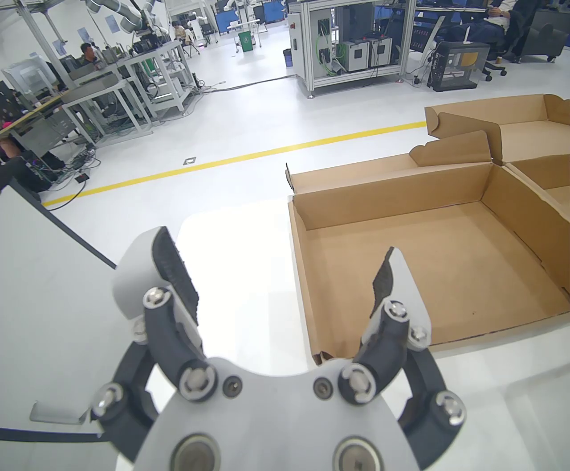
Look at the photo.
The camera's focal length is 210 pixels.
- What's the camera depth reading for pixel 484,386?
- ~0.6 ft
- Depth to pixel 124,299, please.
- ~0.3 ft
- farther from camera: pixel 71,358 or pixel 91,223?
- pixel 91,223
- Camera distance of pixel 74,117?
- ~9.0 ft
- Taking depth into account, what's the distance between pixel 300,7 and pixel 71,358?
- ~10.5 ft
